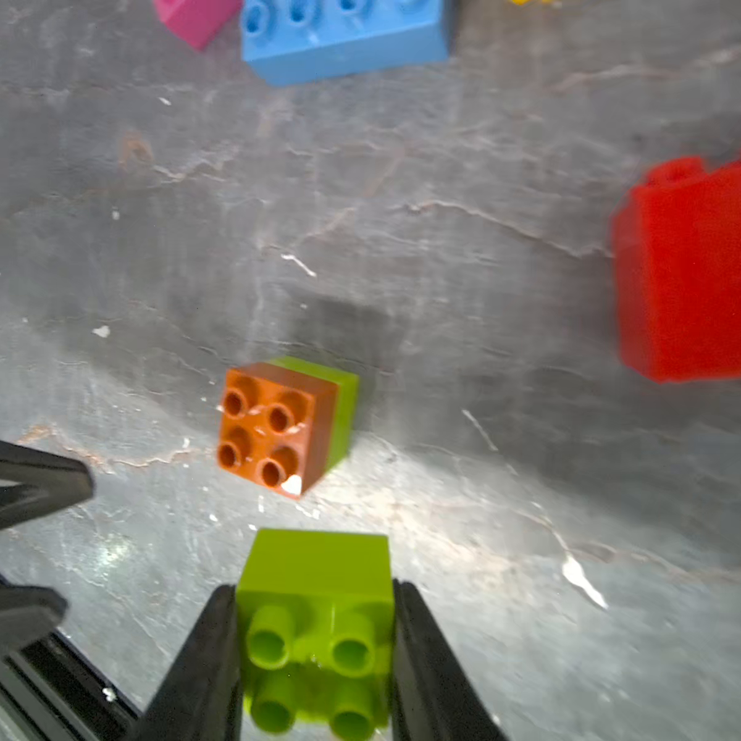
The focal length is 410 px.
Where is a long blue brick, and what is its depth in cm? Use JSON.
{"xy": [306, 39], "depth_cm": 12.7}
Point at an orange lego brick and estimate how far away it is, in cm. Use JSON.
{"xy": [277, 402], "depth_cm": 12.0}
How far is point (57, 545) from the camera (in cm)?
25.1
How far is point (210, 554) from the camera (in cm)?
19.6
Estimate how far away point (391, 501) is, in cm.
15.2
